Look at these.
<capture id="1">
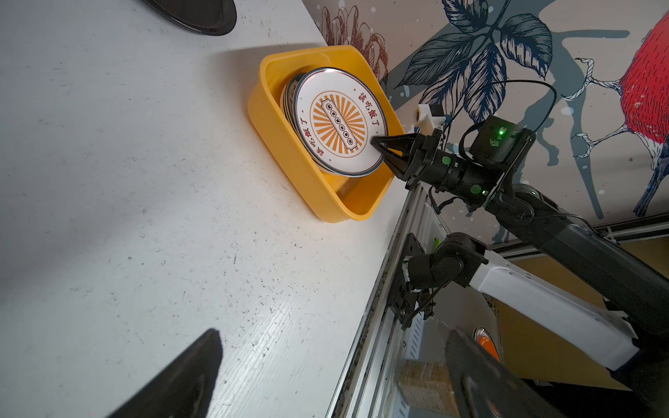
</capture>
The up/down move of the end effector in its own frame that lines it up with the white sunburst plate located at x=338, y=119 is 1.1 inches up.
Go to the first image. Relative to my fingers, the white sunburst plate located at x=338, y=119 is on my right.
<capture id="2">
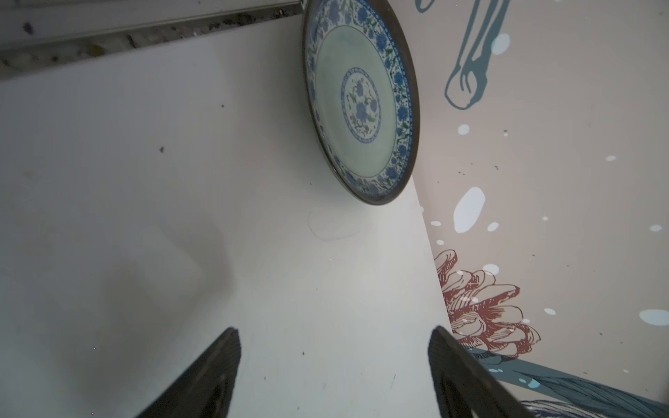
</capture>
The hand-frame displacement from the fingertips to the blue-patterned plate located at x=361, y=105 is 1.0 inches right, 2.7 inches up and 5.6 inches forward.
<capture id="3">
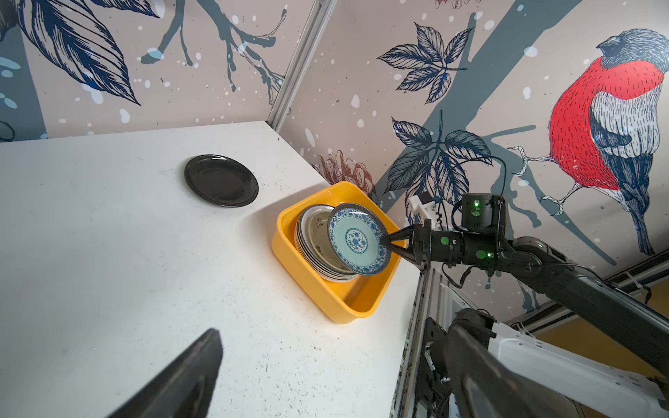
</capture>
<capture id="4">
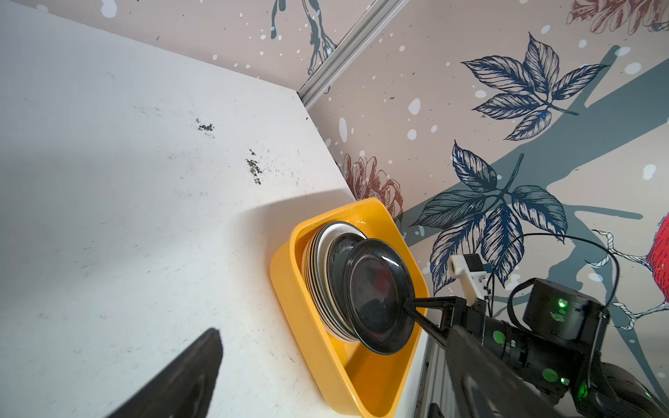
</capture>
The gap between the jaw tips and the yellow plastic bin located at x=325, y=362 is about 8.5 inches.
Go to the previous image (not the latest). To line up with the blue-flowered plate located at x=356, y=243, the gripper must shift right.
